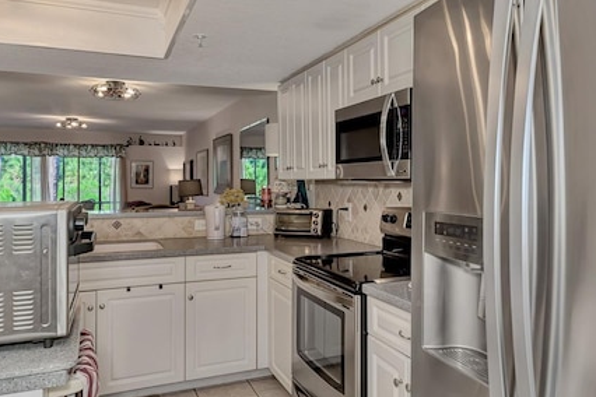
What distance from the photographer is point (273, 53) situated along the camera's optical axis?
10.1ft

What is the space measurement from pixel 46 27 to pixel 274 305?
211cm

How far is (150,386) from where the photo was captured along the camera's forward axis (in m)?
3.12

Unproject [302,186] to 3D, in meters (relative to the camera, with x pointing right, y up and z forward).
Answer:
(0.05, 0.10, 4.14)

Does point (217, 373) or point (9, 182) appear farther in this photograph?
point (9, 182)

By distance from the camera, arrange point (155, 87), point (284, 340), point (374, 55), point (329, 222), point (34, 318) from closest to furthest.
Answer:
point (34, 318), point (374, 55), point (284, 340), point (329, 222), point (155, 87)

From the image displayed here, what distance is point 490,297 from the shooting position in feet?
3.37

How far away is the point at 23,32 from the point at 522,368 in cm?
301

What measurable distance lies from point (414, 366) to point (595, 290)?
0.73 meters

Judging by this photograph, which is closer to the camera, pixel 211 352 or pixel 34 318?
pixel 34 318

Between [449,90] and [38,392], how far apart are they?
1279 mm

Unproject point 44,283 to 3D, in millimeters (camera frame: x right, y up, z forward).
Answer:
(-683, -228, 1392)

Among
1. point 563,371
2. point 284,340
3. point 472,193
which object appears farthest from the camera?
point 284,340

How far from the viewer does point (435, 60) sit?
126 cm

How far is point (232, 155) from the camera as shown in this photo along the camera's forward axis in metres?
6.20

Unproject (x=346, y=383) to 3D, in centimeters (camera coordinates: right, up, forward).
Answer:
(20, -77, 206)

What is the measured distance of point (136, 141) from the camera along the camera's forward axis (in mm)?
10415

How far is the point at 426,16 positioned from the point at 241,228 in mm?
2621

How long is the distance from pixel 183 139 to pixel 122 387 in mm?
7918

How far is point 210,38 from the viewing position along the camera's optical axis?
276 centimetres

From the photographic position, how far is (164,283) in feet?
10.2

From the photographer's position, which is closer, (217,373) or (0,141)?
(217,373)

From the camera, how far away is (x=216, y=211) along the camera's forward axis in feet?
11.8
